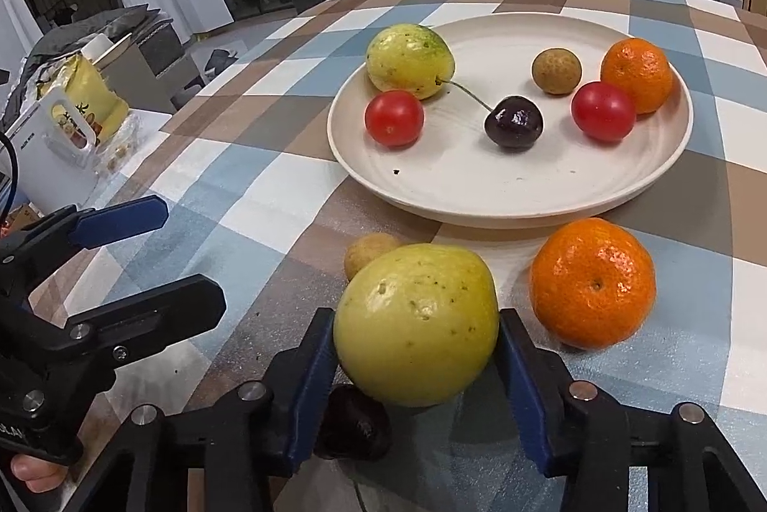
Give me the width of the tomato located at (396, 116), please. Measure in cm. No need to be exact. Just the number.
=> 3
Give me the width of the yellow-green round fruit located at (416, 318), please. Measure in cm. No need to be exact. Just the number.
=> 5
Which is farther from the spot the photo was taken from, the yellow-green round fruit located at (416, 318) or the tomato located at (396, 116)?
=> tomato
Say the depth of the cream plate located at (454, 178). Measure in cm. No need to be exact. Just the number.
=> 18
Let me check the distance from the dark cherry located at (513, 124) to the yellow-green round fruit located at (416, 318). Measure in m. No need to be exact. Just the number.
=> 0.11
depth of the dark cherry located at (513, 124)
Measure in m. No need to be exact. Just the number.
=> 0.17
